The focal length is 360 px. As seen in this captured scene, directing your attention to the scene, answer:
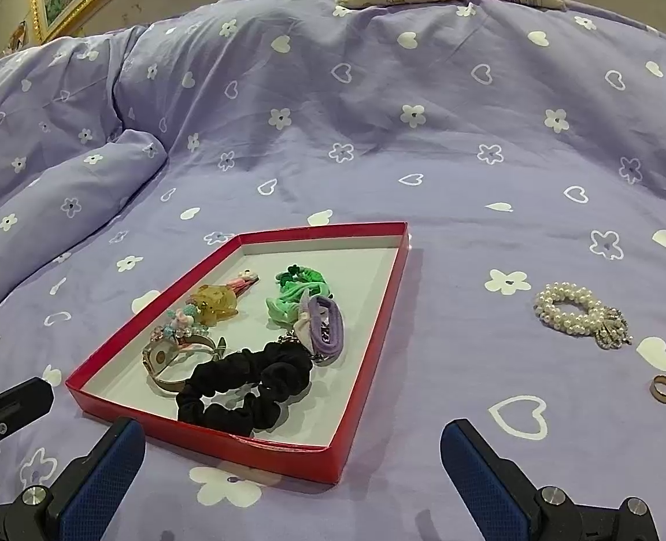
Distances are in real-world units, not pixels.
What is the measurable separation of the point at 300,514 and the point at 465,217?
0.364 metres

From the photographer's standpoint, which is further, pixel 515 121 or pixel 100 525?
pixel 515 121

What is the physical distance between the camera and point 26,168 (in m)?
0.599

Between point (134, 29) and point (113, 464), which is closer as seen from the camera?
point (113, 464)

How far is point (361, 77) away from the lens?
1.841 feet

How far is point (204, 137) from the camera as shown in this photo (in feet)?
2.331

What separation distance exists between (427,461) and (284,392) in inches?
3.44

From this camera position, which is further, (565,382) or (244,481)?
(565,382)

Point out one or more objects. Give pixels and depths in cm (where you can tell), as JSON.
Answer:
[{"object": "red cardboard tray", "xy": [219, 436], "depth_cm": 14.7}, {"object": "pearl bracelet", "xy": [581, 315]}]

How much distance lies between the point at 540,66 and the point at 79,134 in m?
1.084

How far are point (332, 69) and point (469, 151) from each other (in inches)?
10.76

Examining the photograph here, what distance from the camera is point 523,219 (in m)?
0.373

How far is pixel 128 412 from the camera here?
0.171m

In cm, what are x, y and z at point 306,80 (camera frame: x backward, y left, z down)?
(-58.8, 3.8, -35.1)

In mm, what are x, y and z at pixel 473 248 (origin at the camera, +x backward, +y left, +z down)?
(-347, -145, -26)

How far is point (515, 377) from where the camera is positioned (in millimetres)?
194

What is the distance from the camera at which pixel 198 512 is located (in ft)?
0.403

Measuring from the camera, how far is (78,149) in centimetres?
76.0
